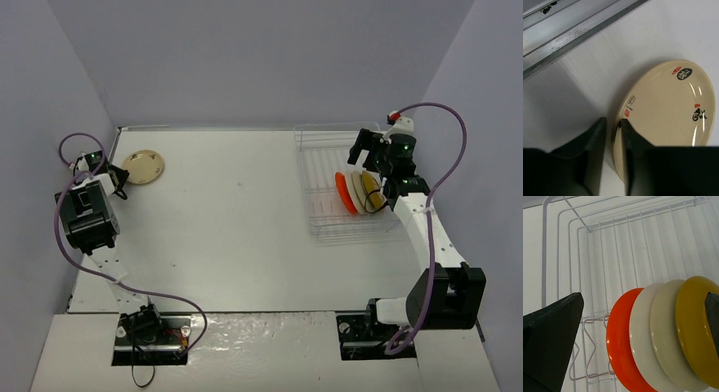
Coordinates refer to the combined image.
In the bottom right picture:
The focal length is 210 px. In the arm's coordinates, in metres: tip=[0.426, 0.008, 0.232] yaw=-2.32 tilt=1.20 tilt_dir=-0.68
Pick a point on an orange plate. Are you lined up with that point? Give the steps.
Orange plate: pixel (619, 348)
Spot straight below the gripper: (660, 315)
Error right in the picture ≈ -0.050 m
Error up in the picture ≈ -0.039 m
Picture right, in the arm's axes = (cos(yaw), sin(yaw)) = (cos(-2.32), sin(-2.32)) = (-0.681, -0.732)
Picture up, in the arm's axes = (-sin(yaw), cos(yaw)) = (0.732, -0.681)
Move = error right × picture right + error up × picture up = -0.050 × (-0.681, -0.732) + (-0.039) × (0.732, -0.681) = (0.006, 0.063) m
Goal = tip + move = (0.426, 0.008) + (0.006, 0.063) = (0.432, 0.071) m
Length of the move = √(0.006² + 0.063²) = 0.063 m
Lined up (within 0.02 m)? 0.063 ≥ 0.02, so no
